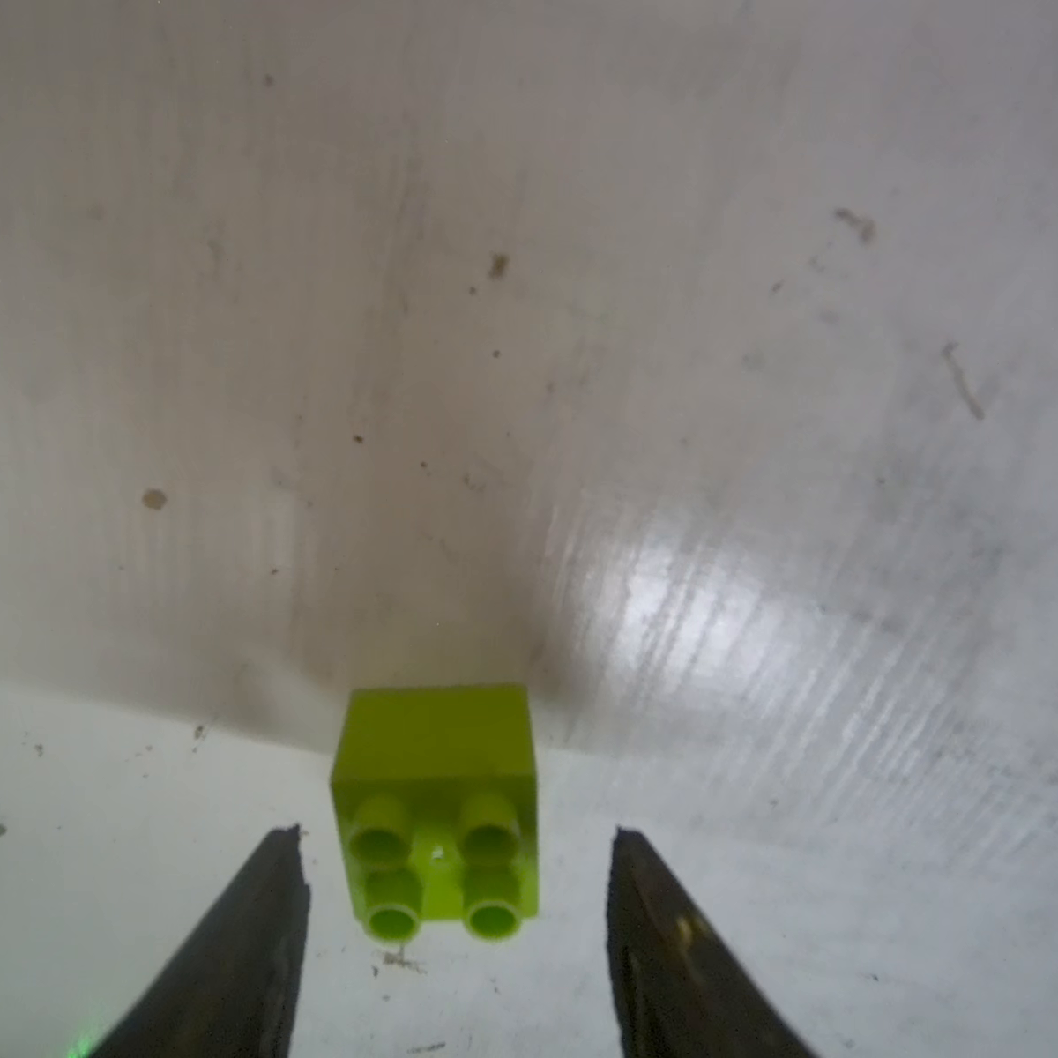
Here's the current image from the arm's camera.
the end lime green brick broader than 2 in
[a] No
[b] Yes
[a] No
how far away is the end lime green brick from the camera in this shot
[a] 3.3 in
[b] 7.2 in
[a] 3.3 in
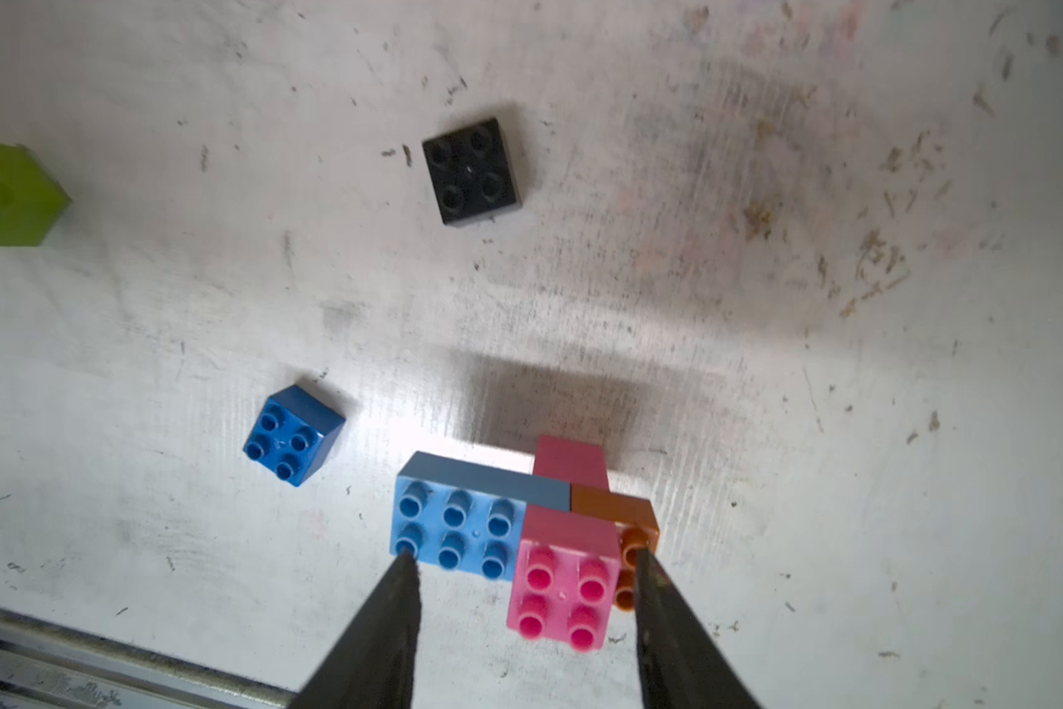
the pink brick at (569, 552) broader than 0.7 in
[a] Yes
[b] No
[a] Yes
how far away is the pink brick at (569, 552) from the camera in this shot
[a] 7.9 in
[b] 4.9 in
[b] 4.9 in
